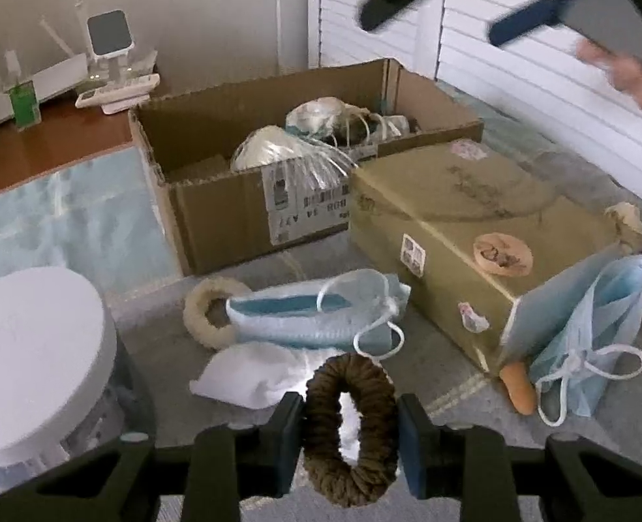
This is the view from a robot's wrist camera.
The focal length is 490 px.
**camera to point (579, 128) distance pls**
42 centimetres

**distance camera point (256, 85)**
37 centimetres

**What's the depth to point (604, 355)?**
19 centimetres

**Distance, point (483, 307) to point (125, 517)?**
18 centimetres

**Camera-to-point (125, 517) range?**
7 centimetres

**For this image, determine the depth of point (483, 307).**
22 centimetres

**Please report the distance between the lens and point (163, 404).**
23 centimetres

